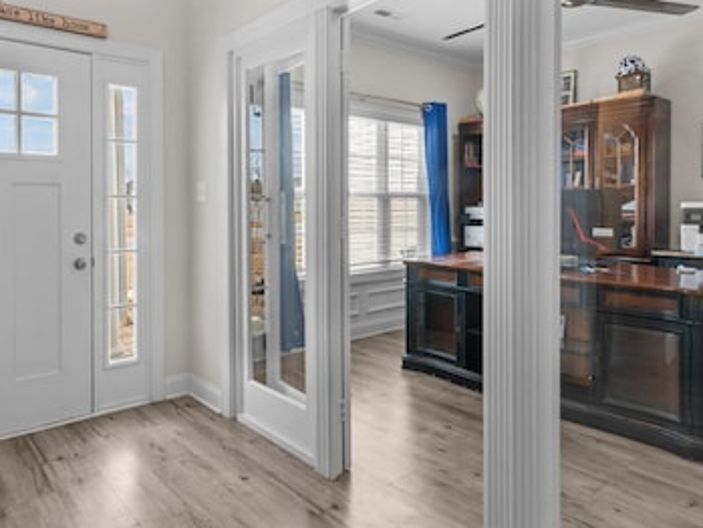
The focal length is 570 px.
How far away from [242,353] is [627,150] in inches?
91.6

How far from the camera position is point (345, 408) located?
109 inches

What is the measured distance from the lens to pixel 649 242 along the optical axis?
6.24 feet

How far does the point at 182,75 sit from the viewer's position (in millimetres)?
3485

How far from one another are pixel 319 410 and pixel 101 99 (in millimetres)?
2139

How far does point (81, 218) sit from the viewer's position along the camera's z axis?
3127 mm

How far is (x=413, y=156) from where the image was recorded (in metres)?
5.99

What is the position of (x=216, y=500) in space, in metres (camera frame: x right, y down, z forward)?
(-0.59, 0.99, 2.47)

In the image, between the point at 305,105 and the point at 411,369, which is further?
the point at 411,369

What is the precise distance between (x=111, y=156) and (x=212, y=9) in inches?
42.6

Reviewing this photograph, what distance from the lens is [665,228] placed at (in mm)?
1814

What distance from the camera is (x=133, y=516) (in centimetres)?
232

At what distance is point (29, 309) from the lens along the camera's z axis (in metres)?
2.99

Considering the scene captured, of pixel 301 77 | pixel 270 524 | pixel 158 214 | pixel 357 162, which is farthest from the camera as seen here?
pixel 357 162

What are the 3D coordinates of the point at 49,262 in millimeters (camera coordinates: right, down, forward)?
(-1705, -7, 3035)

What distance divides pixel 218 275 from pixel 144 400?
36.7 inches

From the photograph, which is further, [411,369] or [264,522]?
[411,369]

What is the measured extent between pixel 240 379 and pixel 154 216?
113 cm

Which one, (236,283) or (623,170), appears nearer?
(623,170)

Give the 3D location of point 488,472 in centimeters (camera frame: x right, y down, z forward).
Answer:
(44, 68, 203)

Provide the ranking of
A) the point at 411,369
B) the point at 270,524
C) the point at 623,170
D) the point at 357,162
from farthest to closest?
the point at 357,162 > the point at 411,369 > the point at 270,524 > the point at 623,170

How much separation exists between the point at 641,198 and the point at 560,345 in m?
0.51

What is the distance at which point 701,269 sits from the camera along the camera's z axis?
1.77m
